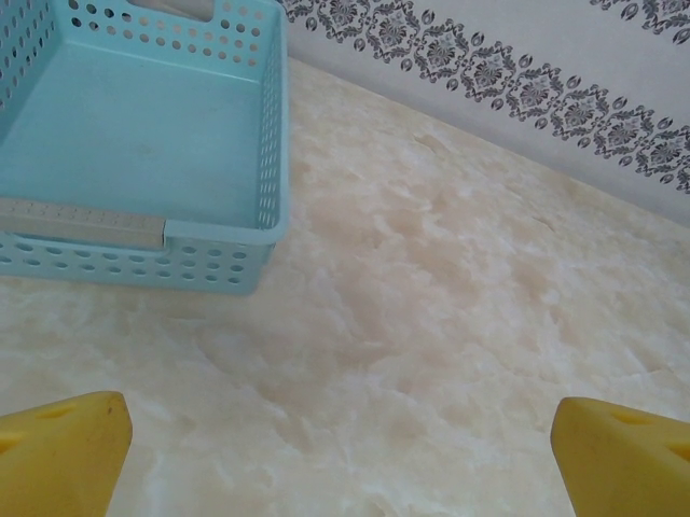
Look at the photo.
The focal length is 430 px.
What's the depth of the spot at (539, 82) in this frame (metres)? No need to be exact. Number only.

0.48

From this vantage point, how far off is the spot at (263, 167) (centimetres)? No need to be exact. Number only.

34

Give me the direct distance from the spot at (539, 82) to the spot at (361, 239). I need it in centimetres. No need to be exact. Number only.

30

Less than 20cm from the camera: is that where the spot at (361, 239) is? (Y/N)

N.

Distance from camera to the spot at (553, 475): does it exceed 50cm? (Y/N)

N.

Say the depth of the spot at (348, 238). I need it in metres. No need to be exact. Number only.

0.37

